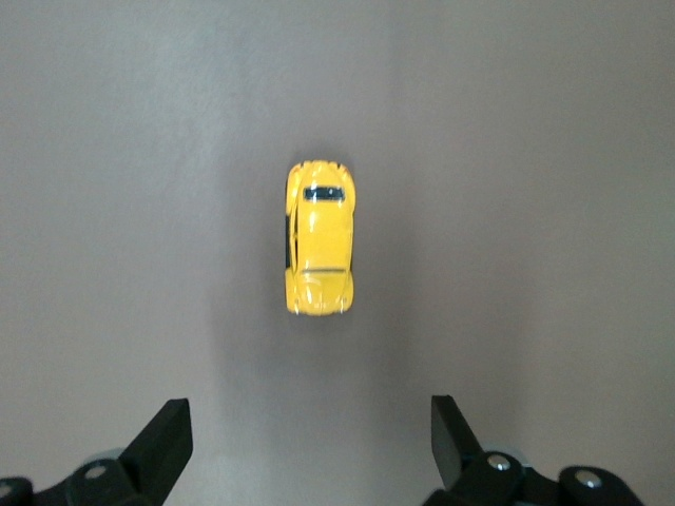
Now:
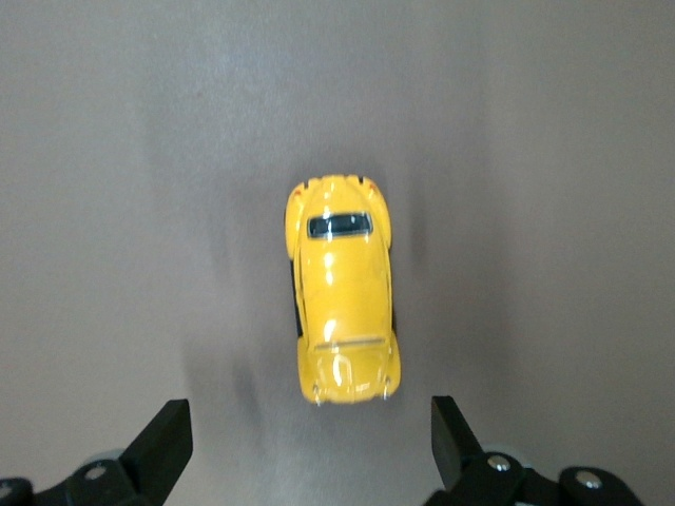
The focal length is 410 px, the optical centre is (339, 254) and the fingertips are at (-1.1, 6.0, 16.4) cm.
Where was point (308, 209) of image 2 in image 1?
[303, 181]
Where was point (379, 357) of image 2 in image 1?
[340, 284]
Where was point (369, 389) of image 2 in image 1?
[331, 306]
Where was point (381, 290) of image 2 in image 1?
[345, 240]
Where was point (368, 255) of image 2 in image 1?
[339, 216]
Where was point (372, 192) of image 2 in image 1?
[345, 174]
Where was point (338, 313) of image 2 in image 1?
[316, 252]
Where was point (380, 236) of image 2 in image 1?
[348, 204]
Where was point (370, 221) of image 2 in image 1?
[343, 193]
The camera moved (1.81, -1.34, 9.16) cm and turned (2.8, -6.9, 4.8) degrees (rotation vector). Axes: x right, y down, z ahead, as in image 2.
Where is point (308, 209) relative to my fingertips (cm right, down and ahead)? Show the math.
Same point in image 1: (303, 181)
Lens distortion: small
Without the rotation = (303, 181) rotated by (-2.8, 6.9, -4.8) degrees = (347, 203)
Shift in x = 347 - 308 = 39 px
Pixels from centre = 347 - 339 = 8 px
Depth = (focal length · move right - pixels from centre · move ahead) / shift = (410 · 1.81 - 8 · 9.16) / 39 = (742.1 - 73.28) / 39 = 668.82 / 39 = 17.1 cm
Right of the camera = (x - centre x) · depth / focal length = (308 - 339) · 17.1 / 410 = -1.3 cm
Down from the camera = (y - centre y) · depth / focal length = (209 - 254) · 17.1 / 410 = -1.9 cm
Offset = (right, down, depth) - fingertips = (-1.3, -1.9, 17.1) - (-1.1, 6.0, 16.4) = (-0.2, -7.9, 0.7) cm
If I closed now, would that point be between the fingertips? no
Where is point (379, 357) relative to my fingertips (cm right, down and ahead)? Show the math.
Same point in image 1: (340, 284)
Lens distortion: small
Without the rotation = (340, 284) rotated by (-2.8, 6.9, -4.8) degrees = (393, 302)
Shift in y = 302 - 357 = -55 px
Pixels from centre = 302 - 254 = 48 px
Depth = (focal length · move down - pixels from centre · move ahead) / shift = (410 · (-1.34) - 48 · 9.16) / (-55) = (-549.4 - 439.68) / (-55) = -989.08 / (-55) = 18.0 cm
Right of the camera = (x - centre x) · depth / focal length = (379 - 339) · 18.0 / 410 = 1.8 cm
Down from the camera = (y - centre y) · depth / focal length = (357 - 254) · 18.0 / 410 = 4.5 cm
Offset = (right, down, depth) - fingertips = (1.8, 4.5, 18.0) - (-1.1, 6.0, 16.4) = (2.9, -1.5, 1.6) cm
If I closed now, would that point be between the fingertips? no
